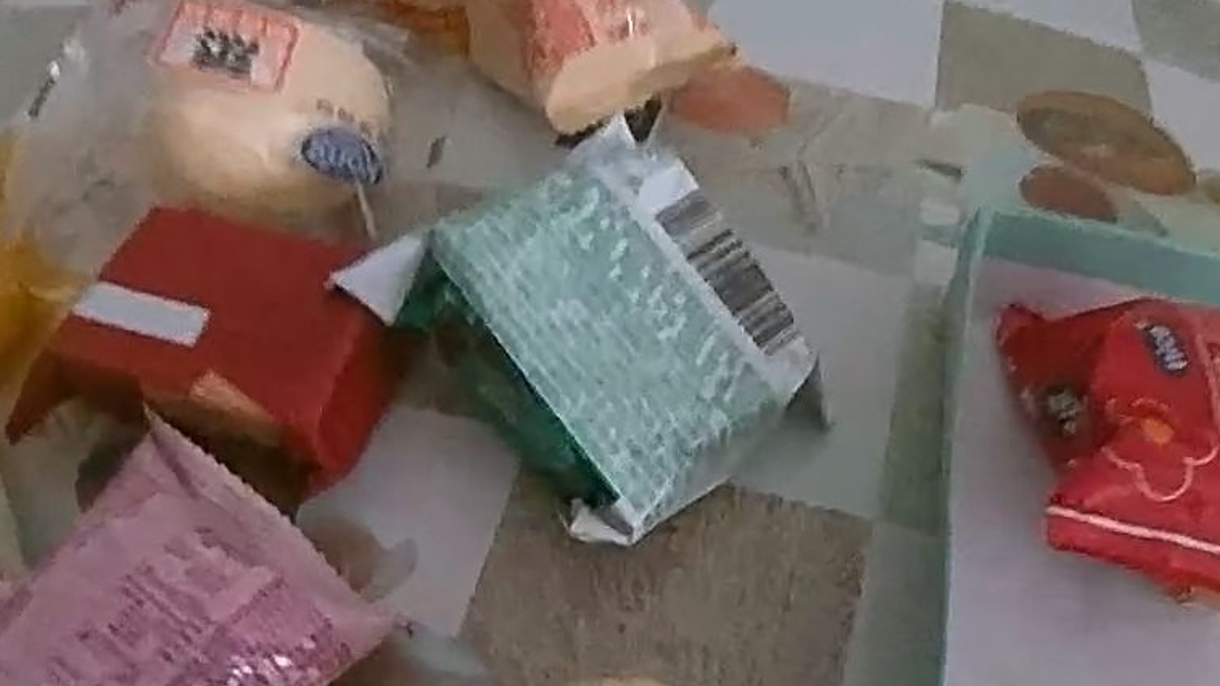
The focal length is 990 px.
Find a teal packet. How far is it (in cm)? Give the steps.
Position in the image: (601, 309)
Edge pixels: (484, 411), (731, 228)
Size in pixels = sqrt((731 - 484)^2 + (411 - 228)^2) = 307 px
Actual size: about 5.5 cm
Distance from the camera = focal length * actual size / size in pixels = 990 * 5.5 / 307 = 17.7 cm
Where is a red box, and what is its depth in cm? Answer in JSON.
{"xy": [216, 324], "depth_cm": 17.5}
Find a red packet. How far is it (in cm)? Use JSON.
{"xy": [1164, 411], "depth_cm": 13.4}
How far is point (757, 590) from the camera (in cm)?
17.3
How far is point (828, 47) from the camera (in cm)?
25.4
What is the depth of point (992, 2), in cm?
26.9
